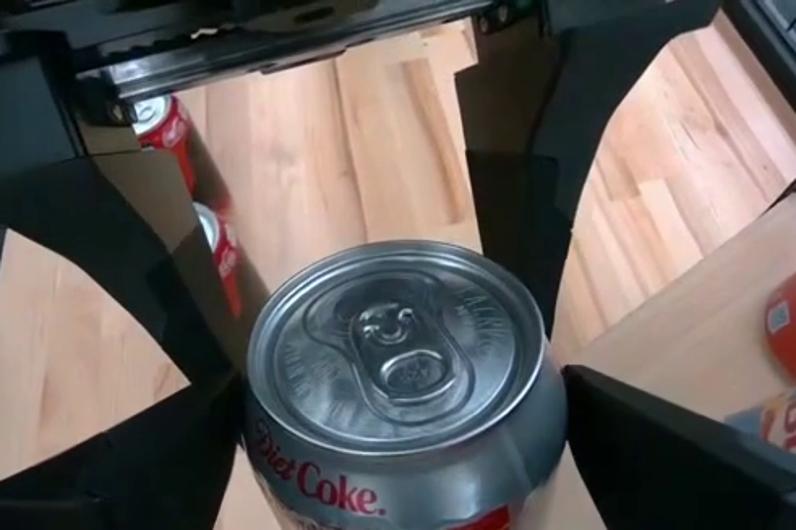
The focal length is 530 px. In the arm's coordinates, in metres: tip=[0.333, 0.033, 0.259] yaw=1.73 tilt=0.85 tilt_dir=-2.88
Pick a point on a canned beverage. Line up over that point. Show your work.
Canned beverage: pixel (406, 399)
Spot straight below the gripper: (407, 384)
Gap right in the image ≈ 0.001 m
Gap up in the image ≈ -0.009 m
Image right, in the arm's axes = (cos(yaw), sin(yaw)) = (cos(1.73), sin(1.73)) = (-0.159, 0.987)
Image up, in the arm's axes = (-sin(yaw), cos(yaw)) = (-0.987, -0.159)
Move = gap right × image right + gap up × image up = 0.001 × (-0.159, 0.987) + (-0.009) × (-0.987, -0.159) = (0.009, 0.002) m
Goal = tip + move = (0.333, 0.033) + (0.009, 0.002) = (0.342, 0.035) m
Length of the move = √(0.009² + 0.002²) = 0.009 m
Lined up before the move (within 0.02 m)? 0.009 < 0.02, so yes
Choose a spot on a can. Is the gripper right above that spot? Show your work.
Can: pixel (226, 243)
Spot straight below the gripper: (407, 384)
Gap right in the image ≈ -0.109 m
Gap up in the image ≈ 0.143 m
Image right, in the arm's axes = (cos(yaw), sin(yaw)) = (cos(1.73), sin(1.73)) = (-0.159, 0.987)
Image up, in the arm's axes = (-sin(yaw), cos(yaw)) = (-0.987, -0.159)
Move = gap right × image right + gap up × image up = -0.109 × (-0.159, 0.987) + 0.143 × (-0.987, -0.159) = (-0.124, -0.130) m
Goal = tip + move = (0.333, 0.033) + (-0.124, -0.130) = (0.209, -0.097) m
Length of the move = √((-0.124)² + (-0.130)²) = 0.180 m
Lined up (within 0.02 m)? 0.180 ≥ 0.02, so no
